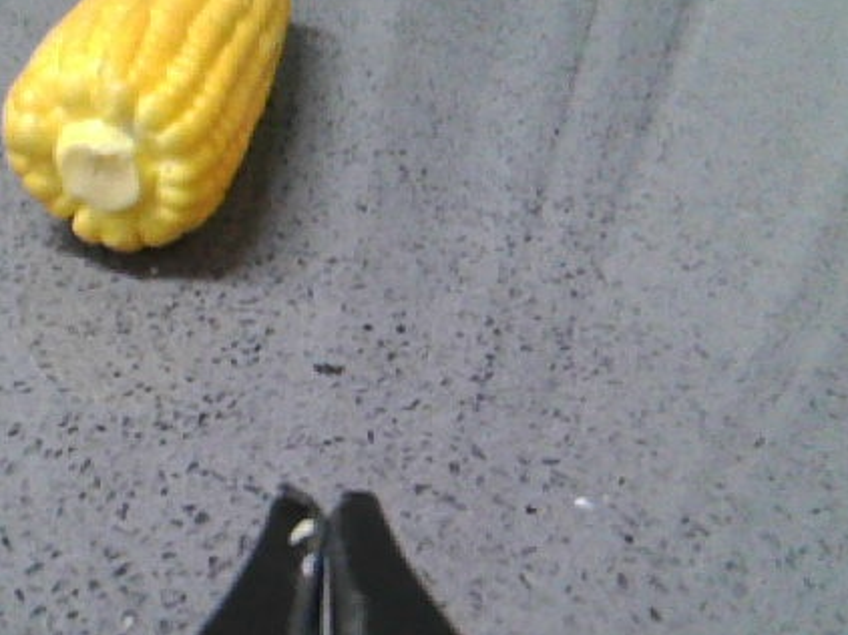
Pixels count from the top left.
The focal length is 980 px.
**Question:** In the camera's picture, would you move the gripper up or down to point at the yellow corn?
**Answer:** Needs to go up.

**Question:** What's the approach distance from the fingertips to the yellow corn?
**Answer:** The yellow corn: 10 centimetres.

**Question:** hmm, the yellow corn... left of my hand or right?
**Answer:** Left, I think.

